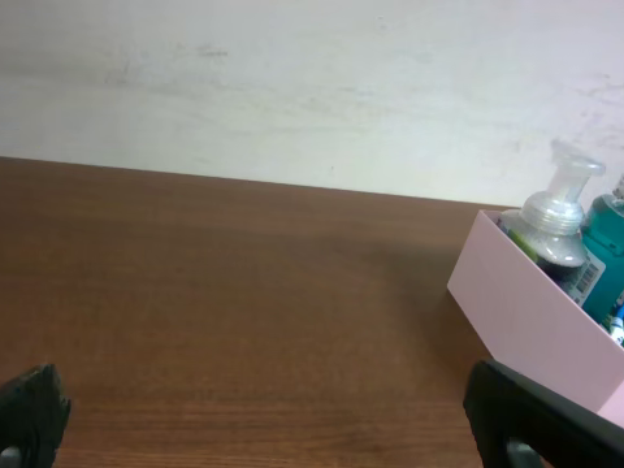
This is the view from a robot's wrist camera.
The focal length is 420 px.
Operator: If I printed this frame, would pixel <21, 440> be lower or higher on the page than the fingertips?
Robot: In the frame, pixel <21, 440> appears lower than the fingertips.
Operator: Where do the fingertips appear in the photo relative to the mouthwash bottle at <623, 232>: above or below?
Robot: The fingertips appear below the mouthwash bottle at <623, 232> in the photo.
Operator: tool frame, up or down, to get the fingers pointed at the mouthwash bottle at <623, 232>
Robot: It's down in the gripper's frame.
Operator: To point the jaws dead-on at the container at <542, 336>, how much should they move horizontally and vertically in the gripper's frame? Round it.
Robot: It's 0.20 meters to the right and 0.13 meters down in the gripper's frame.
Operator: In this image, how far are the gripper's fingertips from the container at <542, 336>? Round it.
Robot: Close to 0.30 meters.
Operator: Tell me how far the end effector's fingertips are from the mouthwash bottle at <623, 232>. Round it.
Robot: Looks like 0.35 meters.
